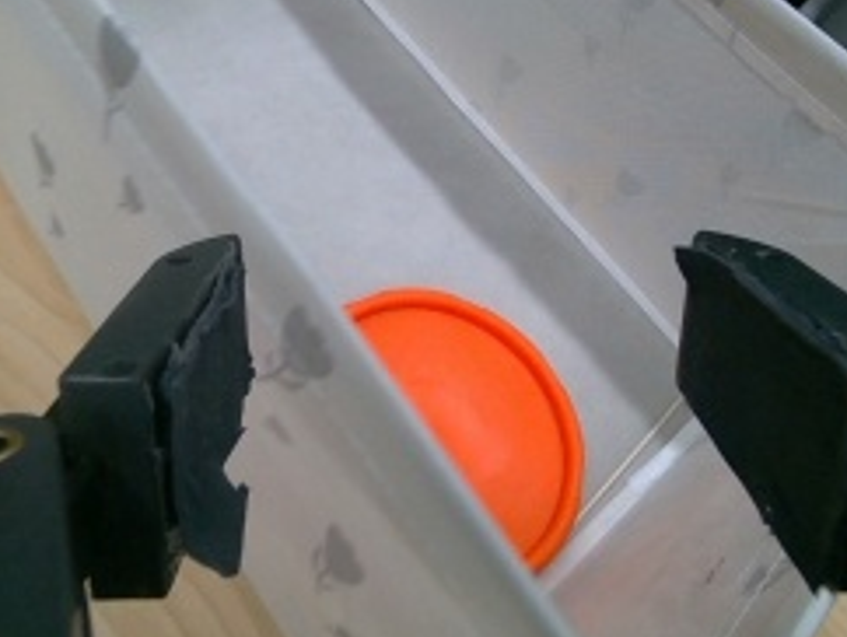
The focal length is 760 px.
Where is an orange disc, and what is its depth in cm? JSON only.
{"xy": [484, 418], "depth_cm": 38.2}
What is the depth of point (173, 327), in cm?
7.5
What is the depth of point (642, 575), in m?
0.295
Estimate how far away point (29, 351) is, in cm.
34.2
